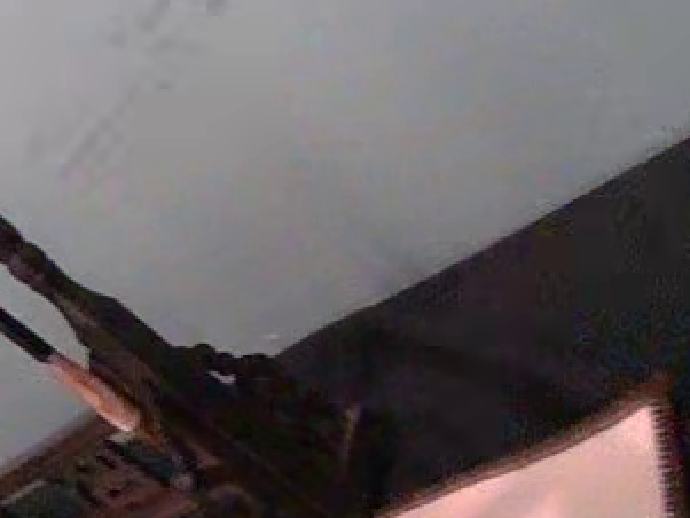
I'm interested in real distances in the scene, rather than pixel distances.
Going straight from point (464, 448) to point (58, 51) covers 0.258 meters.
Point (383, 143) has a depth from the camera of 0.411 meters.
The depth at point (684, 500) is 0.237 meters.
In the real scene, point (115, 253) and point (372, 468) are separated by 0.220 meters, point to point.
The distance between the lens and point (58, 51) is 0.417 meters.
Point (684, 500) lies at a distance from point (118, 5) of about 0.298 meters.
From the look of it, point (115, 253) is 0.503 meters from the camera.
